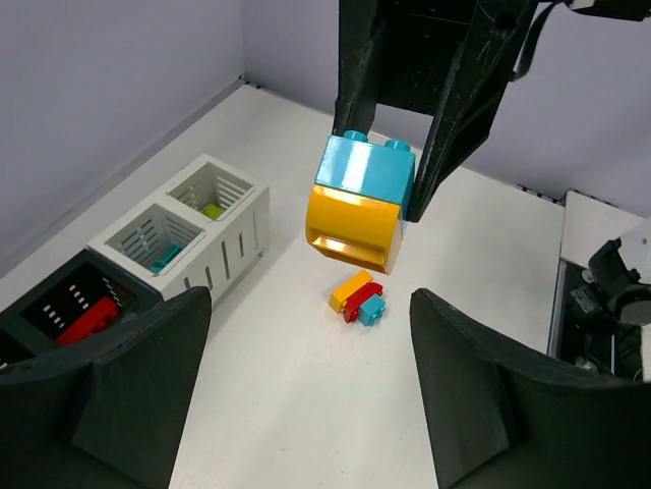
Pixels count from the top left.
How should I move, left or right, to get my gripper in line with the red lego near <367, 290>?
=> right
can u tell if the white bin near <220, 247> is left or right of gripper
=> left
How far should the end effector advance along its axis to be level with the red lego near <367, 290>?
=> 21.7 cm
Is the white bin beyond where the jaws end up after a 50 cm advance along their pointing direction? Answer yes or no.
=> no
